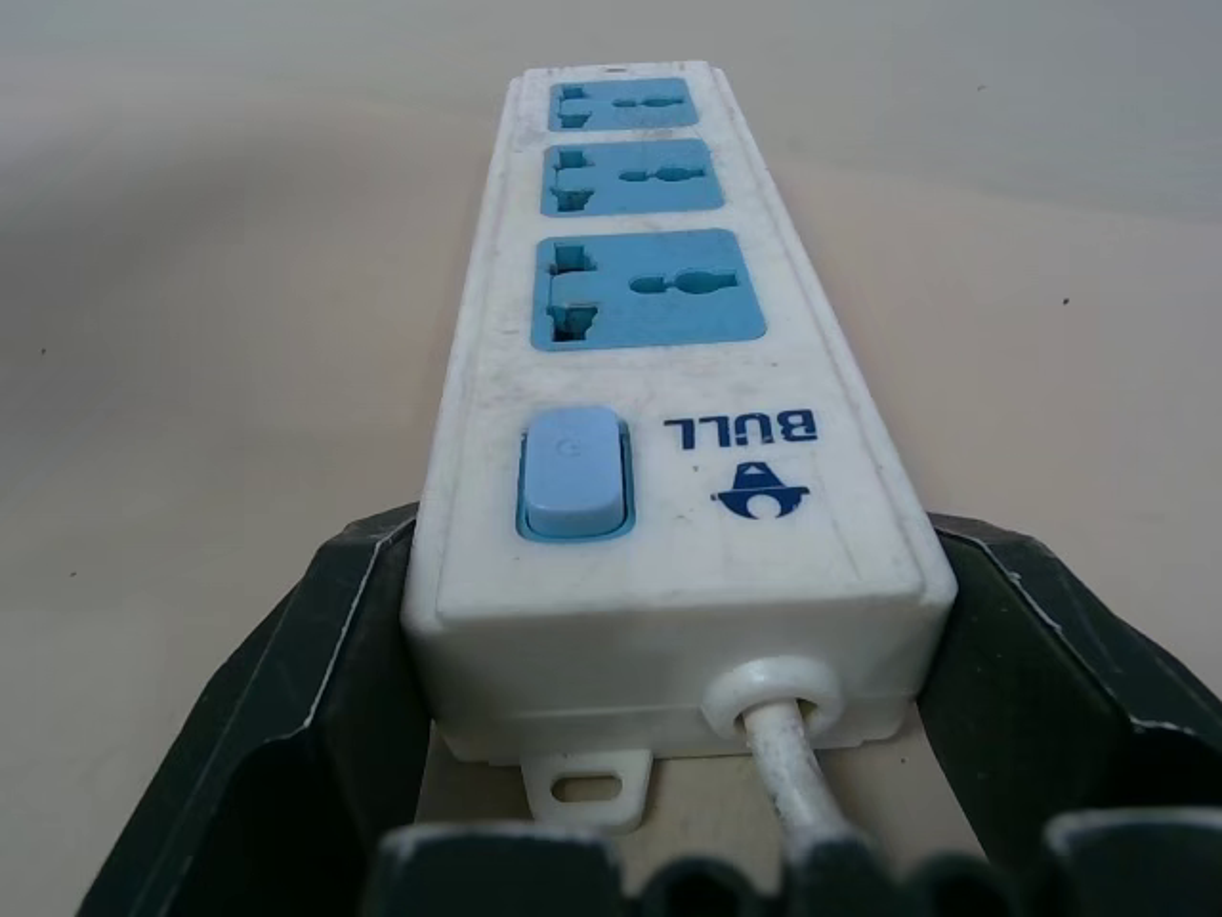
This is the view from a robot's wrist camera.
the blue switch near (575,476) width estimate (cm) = 1.1
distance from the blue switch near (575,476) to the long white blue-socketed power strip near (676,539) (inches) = 0.5
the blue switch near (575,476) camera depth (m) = 0.079
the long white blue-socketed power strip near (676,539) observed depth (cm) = 7.7
